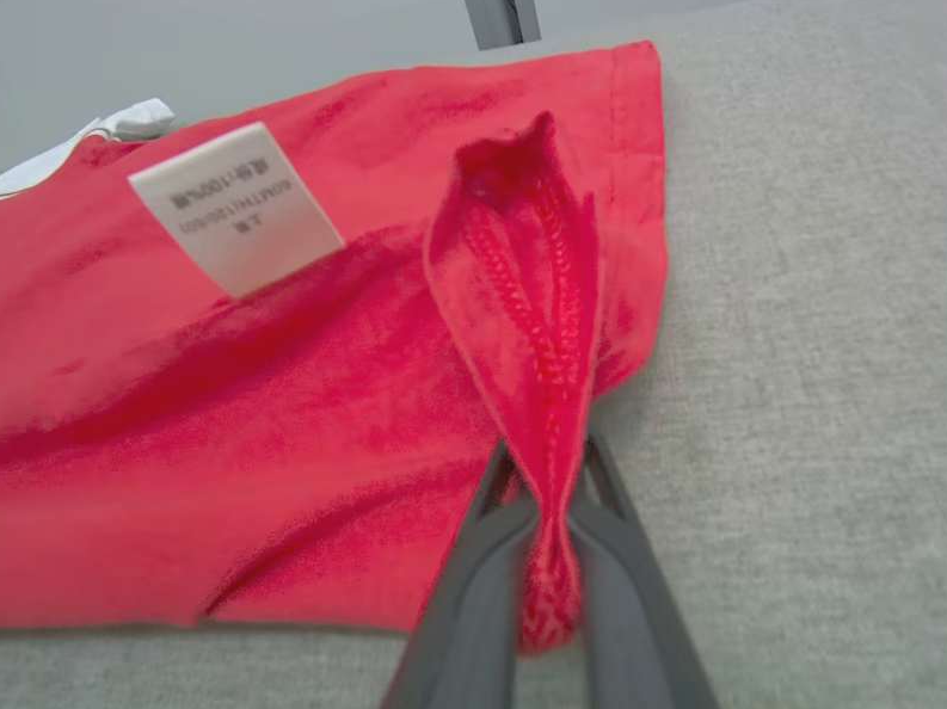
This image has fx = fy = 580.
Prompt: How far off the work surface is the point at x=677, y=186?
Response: It's 0.0 centimetres up.

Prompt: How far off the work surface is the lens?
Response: The camera is at 11.0 centimetres.

